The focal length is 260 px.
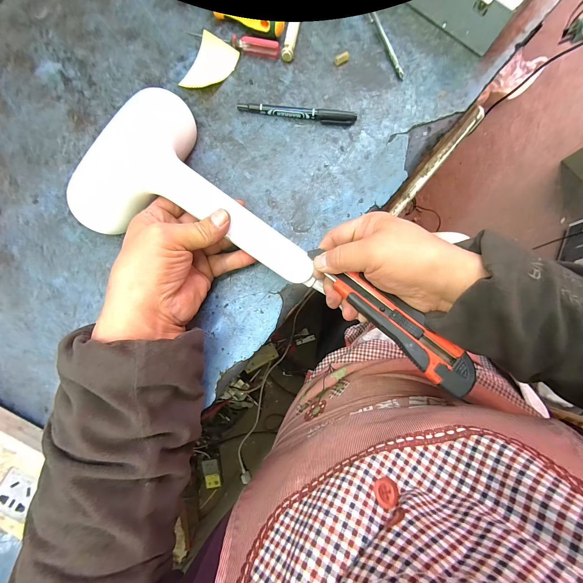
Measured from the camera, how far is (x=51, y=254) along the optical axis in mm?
296

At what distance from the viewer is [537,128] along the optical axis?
1197 mm

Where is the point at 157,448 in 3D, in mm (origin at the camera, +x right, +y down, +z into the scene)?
(-105, 123, 207)

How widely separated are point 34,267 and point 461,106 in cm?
52.5

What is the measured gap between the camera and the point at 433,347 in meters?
0.237

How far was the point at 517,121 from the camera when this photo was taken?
1.200m

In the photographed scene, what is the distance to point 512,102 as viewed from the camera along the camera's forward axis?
3.947 feet

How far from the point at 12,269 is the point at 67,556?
28.2 cm

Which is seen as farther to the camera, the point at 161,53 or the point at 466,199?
the point at 466,199

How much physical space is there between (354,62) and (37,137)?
387 millimetres

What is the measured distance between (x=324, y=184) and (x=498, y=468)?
0.937ft

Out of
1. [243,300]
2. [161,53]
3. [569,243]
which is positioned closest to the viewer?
[243,300]

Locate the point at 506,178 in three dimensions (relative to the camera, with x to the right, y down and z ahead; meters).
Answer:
(0.943, -0.496, 1.159)

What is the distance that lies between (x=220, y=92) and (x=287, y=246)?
21.2 cm

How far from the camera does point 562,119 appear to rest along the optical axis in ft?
3.958

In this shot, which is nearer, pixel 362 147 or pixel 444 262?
pixel 444 262

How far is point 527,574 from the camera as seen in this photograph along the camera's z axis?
0.111 m

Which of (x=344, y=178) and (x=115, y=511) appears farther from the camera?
(x=344, y=178)

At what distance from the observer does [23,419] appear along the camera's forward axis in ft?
0.896

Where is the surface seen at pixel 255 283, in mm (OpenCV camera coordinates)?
(-40, -9, 292)

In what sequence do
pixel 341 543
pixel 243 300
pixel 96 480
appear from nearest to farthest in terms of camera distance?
pixel 341 543 < pixel 96 480 < pixel 243 300

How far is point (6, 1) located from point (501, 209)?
4.955 feet

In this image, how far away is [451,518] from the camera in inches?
5.76
